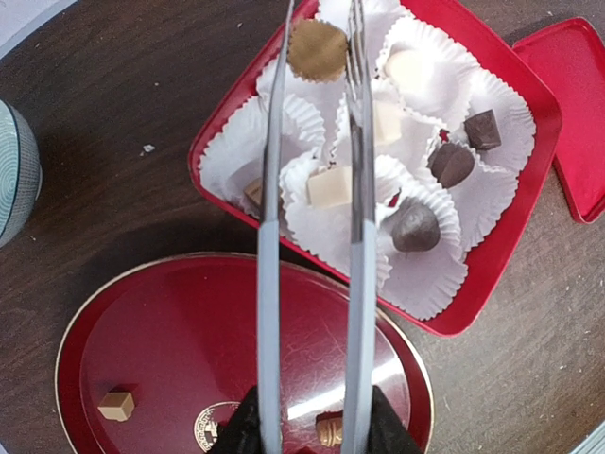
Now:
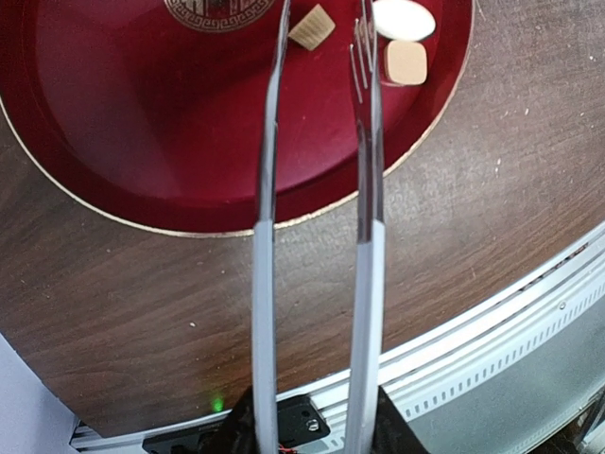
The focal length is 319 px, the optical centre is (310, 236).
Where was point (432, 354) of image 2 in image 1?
out of view
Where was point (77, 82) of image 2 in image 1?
out of view
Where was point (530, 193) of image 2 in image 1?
out of view
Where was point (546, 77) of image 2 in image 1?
[505, 416]
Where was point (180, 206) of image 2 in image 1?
out of view
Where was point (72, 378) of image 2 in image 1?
out of view
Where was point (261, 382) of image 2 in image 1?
moved
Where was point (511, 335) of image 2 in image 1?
out of view
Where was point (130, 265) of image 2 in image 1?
out of view
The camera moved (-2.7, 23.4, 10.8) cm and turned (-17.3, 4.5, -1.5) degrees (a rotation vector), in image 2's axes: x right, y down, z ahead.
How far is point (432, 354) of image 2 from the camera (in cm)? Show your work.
Match in image 1: out of view, so can't triangulate
Depth by eye ≈ 27.6 cm
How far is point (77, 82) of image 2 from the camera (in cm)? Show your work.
Match in image 1: out of view, so can't triangulate
Depth by eye ≈ 14.4 cm
